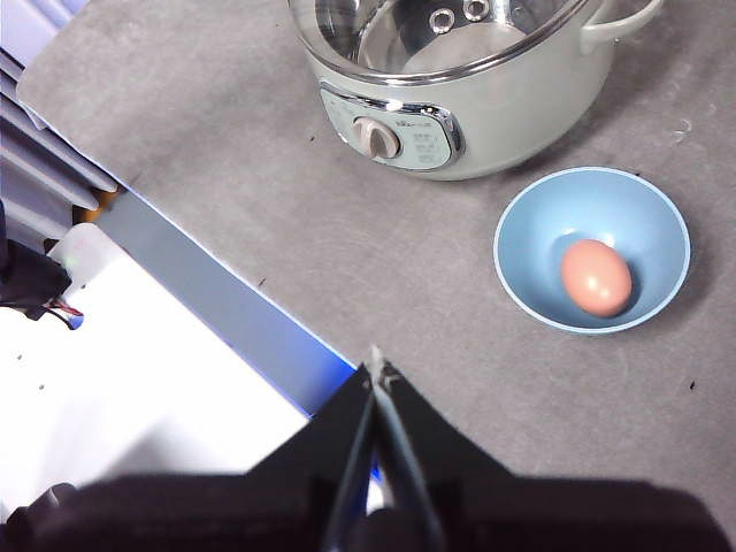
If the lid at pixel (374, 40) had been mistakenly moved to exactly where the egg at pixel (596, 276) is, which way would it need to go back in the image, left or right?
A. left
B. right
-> A. left
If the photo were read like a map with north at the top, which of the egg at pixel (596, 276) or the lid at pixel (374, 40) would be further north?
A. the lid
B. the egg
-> A. the lid
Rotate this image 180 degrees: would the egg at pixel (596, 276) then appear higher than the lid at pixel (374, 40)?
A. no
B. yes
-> B. yes
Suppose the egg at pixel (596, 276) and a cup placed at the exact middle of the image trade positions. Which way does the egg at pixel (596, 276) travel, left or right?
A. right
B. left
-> B. left
